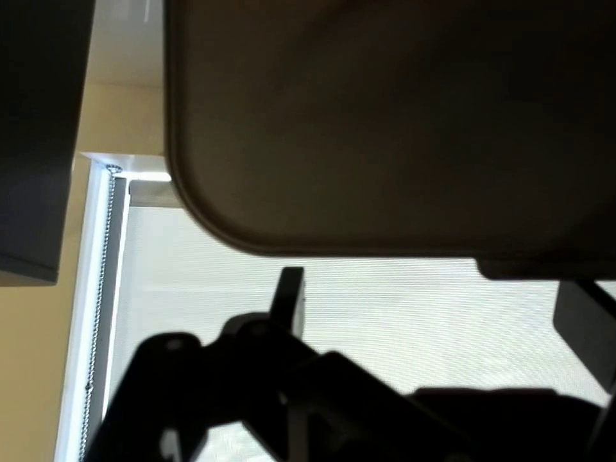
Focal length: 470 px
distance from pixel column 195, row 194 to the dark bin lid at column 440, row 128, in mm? ~71 millimetres
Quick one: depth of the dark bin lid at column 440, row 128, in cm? The dark bin lid at column 440, row 128 sits about 12.9 centimetres away.
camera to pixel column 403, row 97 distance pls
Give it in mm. Roughly 129 millimetres from the viewpoint.
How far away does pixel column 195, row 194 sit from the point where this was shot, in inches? 5.3 inches or so.
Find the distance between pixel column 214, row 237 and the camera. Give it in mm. About 136 millimetres from the camera.
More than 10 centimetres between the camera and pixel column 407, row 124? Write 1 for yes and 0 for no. 1
